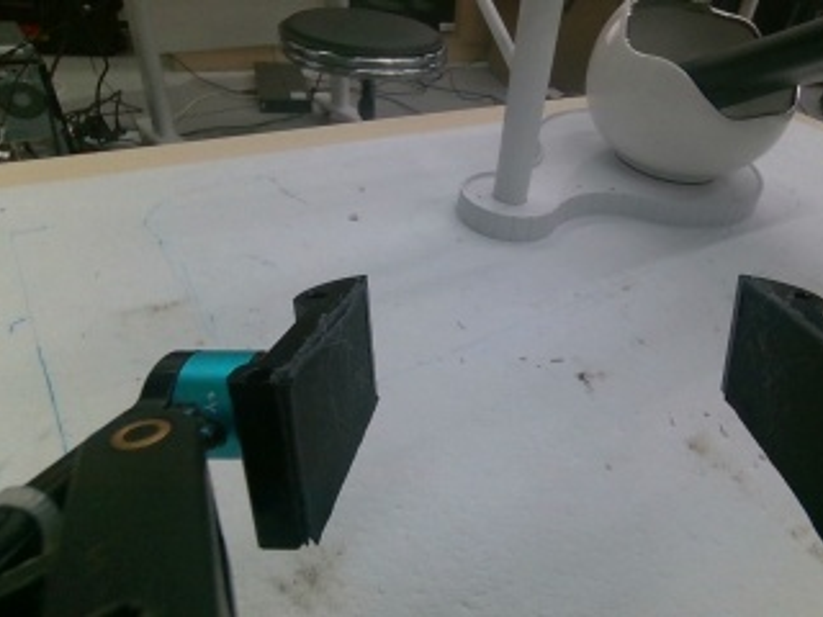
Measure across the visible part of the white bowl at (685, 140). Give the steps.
Physical size: about 12.4 cm
Opposite edges: (592, 60), (784, 128)
Size in pixels = sqrt((784 - 592)^2 + (128 - 60)^2) = 204 px
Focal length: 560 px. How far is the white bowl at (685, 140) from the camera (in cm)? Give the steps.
Distance from the camera = focal length * physical size / size in pixels = 560 * 12.4 / 204 = 34.0 cm
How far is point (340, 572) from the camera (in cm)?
15.2
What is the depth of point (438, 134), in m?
0.41
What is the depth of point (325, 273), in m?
0.26
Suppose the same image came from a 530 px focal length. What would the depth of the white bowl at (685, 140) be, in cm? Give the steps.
Distance from the camera = focal length * physical size / size in pixels = 530 * 12.4 / 204 = 32.2 cm
